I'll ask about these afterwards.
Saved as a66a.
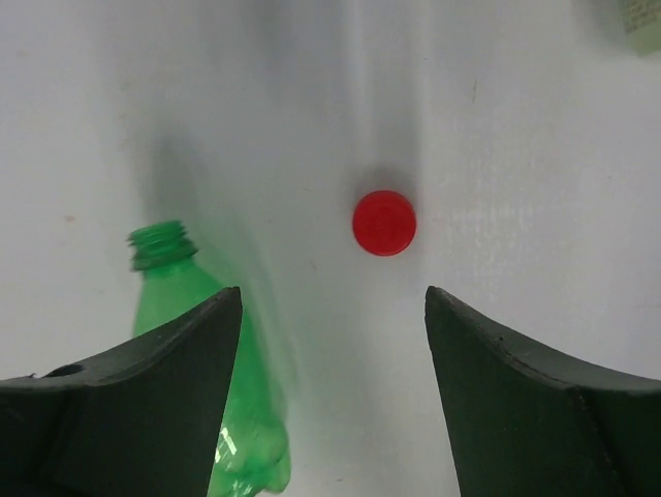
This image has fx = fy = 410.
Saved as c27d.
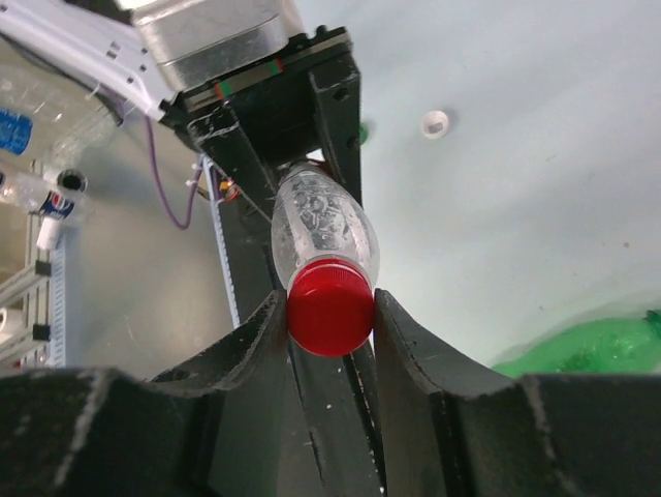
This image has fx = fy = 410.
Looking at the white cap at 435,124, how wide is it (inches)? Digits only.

1.2

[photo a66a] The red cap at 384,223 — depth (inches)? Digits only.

7.9

